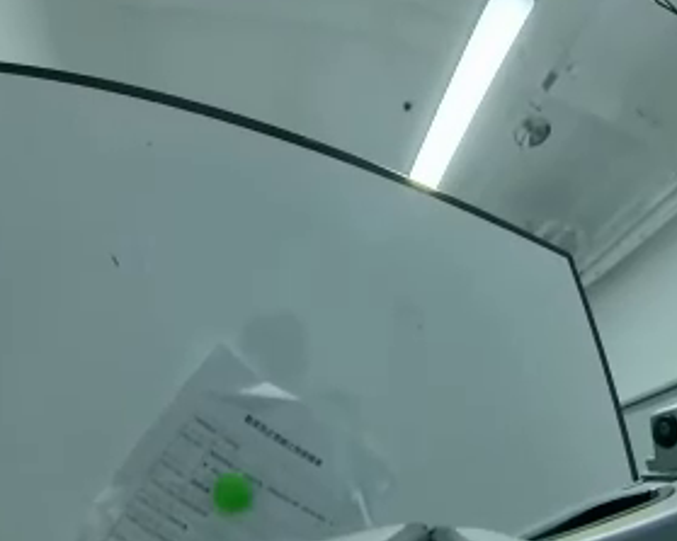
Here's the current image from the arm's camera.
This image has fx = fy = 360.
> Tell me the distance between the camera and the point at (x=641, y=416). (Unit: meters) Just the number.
2.11
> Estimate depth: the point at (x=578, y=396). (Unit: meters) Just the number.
0.46
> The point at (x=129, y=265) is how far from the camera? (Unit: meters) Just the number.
0.34
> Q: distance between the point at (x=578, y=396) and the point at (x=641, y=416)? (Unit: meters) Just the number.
2.75
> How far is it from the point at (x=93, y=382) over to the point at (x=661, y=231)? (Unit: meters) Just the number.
3.49
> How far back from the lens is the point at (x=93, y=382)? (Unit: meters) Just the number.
0.27
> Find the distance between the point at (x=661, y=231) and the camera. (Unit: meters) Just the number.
2.31
